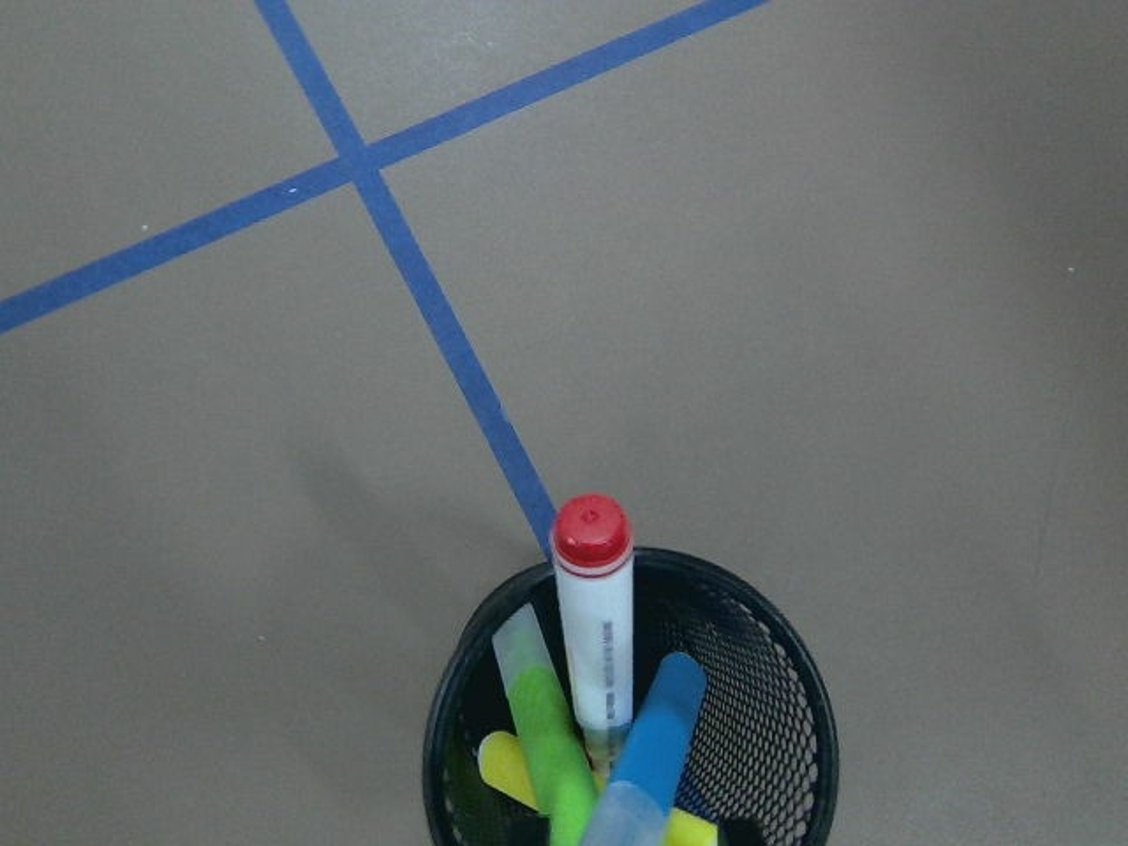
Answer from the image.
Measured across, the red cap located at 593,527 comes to 1.4 centimetres.
